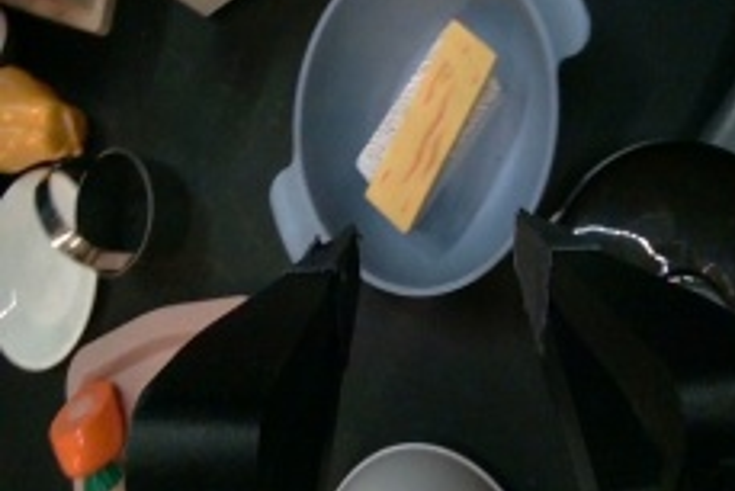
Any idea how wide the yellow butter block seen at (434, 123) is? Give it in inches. Approximately 1.0 in.
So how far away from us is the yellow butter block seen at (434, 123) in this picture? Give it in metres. I'd say 0.235 m.
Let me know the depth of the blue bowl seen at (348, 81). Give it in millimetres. Looks like 260 mm.
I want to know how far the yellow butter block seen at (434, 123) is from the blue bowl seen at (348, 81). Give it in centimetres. Just about 5.3 cm.
